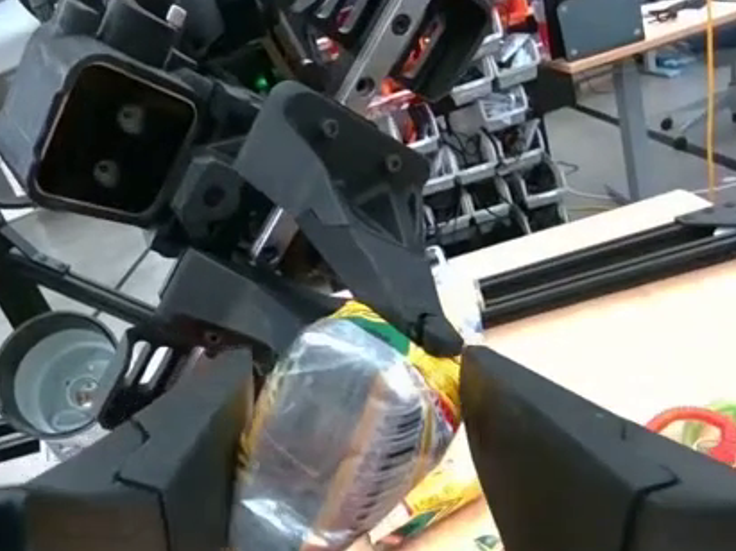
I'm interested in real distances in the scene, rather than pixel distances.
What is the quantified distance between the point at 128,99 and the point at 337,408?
12.6cm

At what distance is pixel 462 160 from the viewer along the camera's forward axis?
227.8 cm

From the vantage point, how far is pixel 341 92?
17.8cm

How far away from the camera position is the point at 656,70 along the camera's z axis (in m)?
4.186

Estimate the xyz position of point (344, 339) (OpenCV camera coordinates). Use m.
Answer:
(-0.004, 0.010, 0.091)

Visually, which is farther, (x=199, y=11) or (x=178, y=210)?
(x=199, y=11)

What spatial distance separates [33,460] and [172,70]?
0.626 m

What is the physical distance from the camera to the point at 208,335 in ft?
0.579

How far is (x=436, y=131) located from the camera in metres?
2.267

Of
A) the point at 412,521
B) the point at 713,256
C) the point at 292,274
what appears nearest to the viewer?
the point at 292,274

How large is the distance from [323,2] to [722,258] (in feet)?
1.832

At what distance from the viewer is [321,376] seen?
8.7 cm

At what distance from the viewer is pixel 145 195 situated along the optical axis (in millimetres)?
182

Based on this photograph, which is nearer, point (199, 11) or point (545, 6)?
point (199, 11)

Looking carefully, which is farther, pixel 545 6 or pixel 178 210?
pixel 545 6

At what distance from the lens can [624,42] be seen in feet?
6.851

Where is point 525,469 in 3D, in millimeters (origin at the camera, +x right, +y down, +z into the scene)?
(22, 27, 83)

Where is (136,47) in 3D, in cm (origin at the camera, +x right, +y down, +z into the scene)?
(-7.2, -7.1, 17.1)

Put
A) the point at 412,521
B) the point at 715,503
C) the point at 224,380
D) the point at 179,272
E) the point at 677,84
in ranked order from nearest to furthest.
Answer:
1. the point at 715,503
2. the point at 224,380
3. the point at 179,272
4. the point at 412,521
5. the point at 677,84

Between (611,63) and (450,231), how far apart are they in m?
0.788

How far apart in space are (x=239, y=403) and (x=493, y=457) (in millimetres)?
40

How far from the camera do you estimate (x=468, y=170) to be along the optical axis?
7.254ft

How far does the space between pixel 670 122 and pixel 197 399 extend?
383.8 cm
